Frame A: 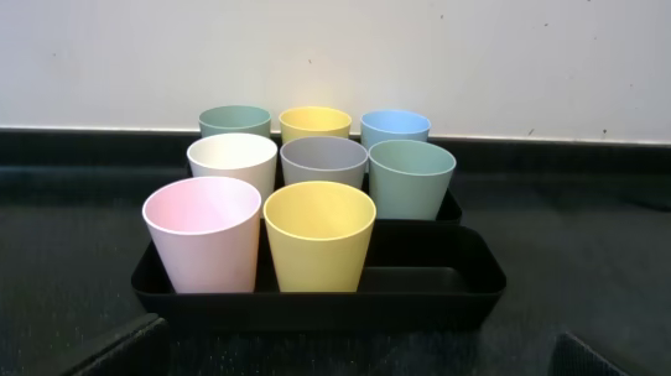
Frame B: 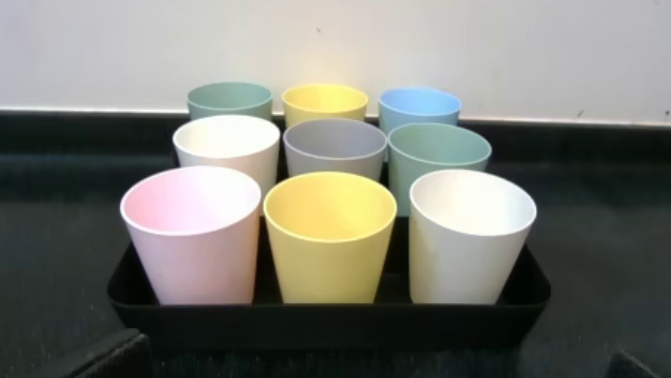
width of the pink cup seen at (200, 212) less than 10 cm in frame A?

Yes.

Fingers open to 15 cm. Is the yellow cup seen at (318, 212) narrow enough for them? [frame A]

Yes.

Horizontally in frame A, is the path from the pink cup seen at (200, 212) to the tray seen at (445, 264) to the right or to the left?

right

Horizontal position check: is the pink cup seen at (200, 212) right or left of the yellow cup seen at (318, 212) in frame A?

left

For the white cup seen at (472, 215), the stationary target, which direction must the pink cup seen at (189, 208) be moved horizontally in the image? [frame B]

right

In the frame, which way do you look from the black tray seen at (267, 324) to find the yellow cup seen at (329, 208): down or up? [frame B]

up

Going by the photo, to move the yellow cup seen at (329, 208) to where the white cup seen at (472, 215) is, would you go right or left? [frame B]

right

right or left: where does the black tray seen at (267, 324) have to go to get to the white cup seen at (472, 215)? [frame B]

right

